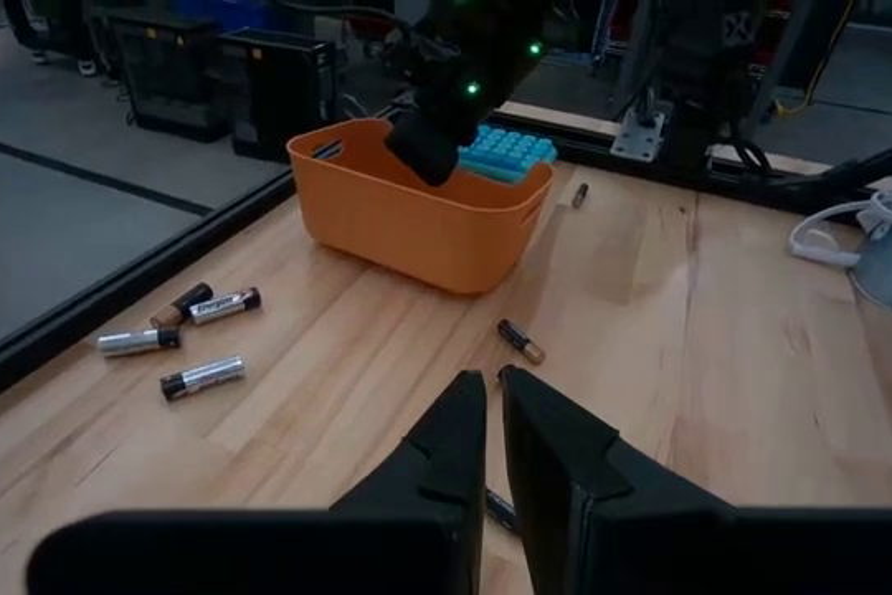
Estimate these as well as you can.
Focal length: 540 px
Question: In the direction the fingers point, how far is the small orange plastic bin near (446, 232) ahead of the jaws, in centimeters? Digits only.
Answer: 28.1

Question: Sighting down the gripper, is the small orange plastic bin within 5 cm of that line?
Answer: yes

